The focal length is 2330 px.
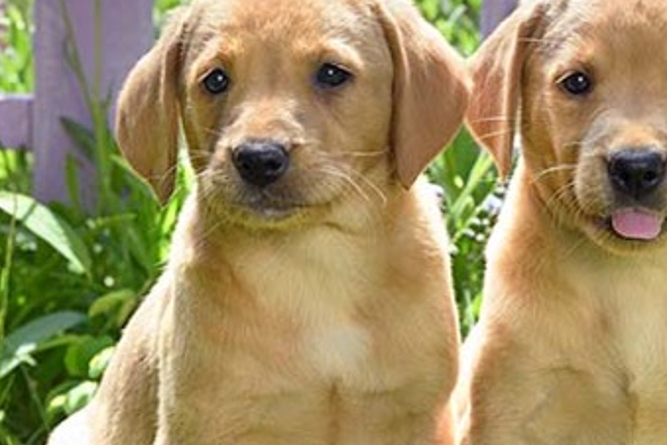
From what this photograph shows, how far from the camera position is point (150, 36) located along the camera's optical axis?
578 centimetres

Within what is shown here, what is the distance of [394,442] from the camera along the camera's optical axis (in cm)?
378

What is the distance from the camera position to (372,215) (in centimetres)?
384

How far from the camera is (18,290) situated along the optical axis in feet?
17.5

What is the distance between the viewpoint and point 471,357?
154 inches

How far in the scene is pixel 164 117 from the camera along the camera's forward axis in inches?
151

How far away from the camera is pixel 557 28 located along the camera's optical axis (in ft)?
12.4

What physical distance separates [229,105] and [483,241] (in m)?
1.53

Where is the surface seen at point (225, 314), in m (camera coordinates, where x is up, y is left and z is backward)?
(-0.15, 0.17, -3.76)

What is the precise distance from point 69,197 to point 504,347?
2218mm

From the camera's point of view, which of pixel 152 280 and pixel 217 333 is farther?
pixel 152 280

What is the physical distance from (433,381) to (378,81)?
1.61ft

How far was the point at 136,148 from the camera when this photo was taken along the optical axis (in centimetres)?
386

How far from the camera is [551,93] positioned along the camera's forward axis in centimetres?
377

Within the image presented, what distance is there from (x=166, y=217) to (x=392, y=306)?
58.2 inches

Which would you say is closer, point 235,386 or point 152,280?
point 235,386

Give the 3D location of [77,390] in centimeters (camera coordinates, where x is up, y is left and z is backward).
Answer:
(-36, 55, -502)

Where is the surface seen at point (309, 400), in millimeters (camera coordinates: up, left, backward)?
(-285, 38, -3735)

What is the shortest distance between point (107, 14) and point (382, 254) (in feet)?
7.00

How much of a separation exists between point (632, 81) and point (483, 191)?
1764mm

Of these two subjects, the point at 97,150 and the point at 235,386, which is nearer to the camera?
the point at 235,386
